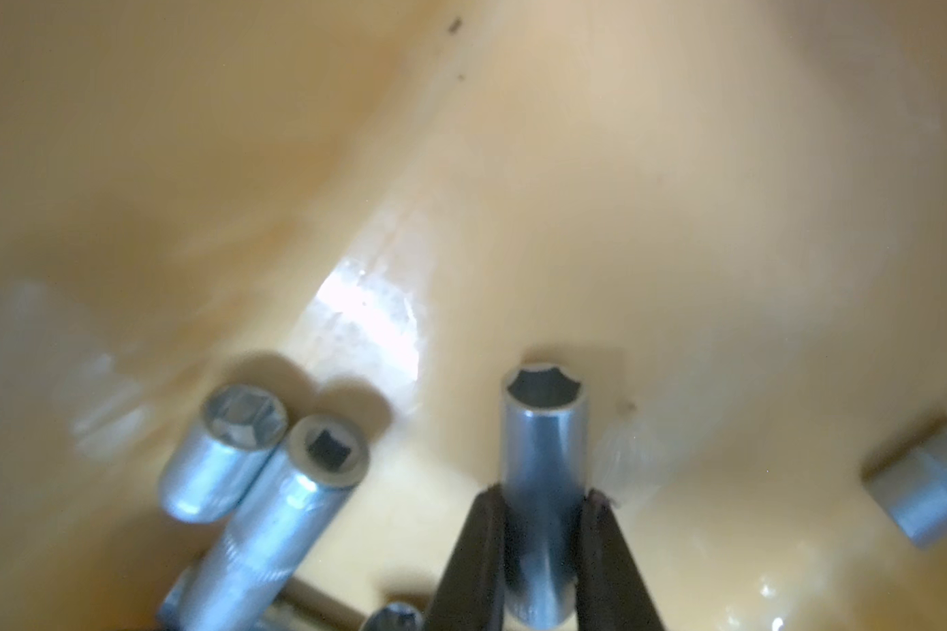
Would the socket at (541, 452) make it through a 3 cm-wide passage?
Yes.
